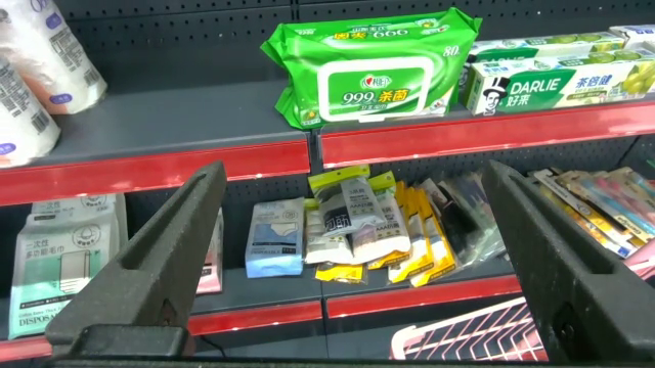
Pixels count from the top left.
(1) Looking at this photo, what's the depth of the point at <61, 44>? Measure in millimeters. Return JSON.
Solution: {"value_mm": 396}
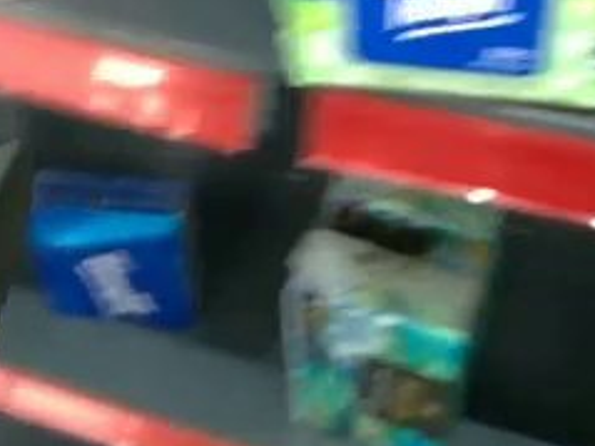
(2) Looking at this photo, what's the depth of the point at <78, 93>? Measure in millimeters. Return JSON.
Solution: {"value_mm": 452}
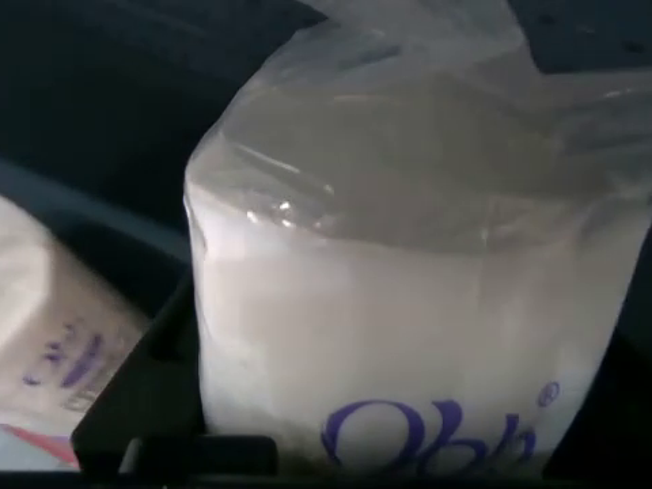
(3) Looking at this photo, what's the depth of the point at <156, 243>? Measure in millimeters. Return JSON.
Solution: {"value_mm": 340}
